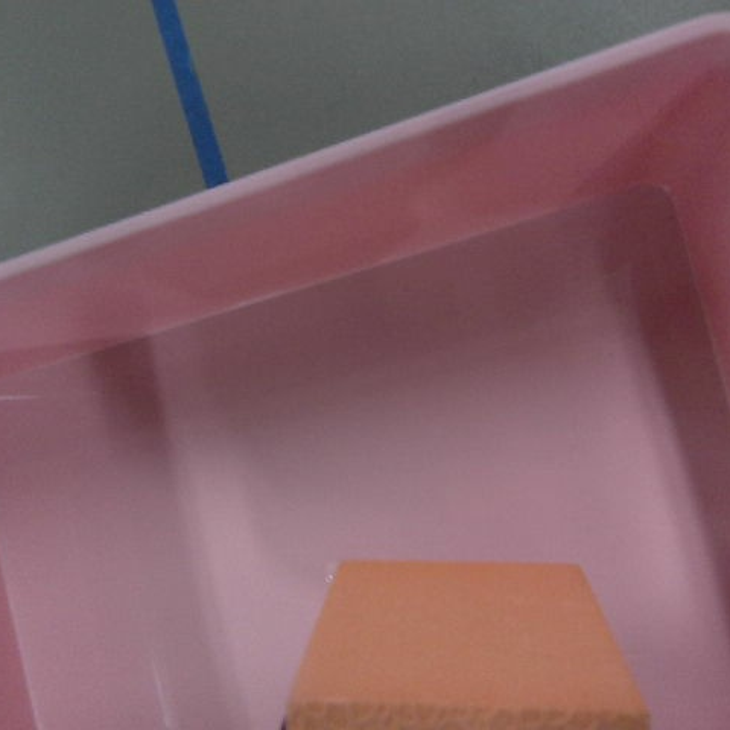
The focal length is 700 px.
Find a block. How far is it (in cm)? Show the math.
Position in the image: (418, 645)
Edge pixels: (309, 645), (616, 645)
Size in the image = 616 - 309 = 307 px
True size ≈ 4.4 cm
Depth = focal length × true size / size in the image = 700 × 4.4 / 307 = 10.0 cm
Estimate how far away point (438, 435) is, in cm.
26.2
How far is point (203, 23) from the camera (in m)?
0.29
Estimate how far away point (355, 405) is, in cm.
26.9
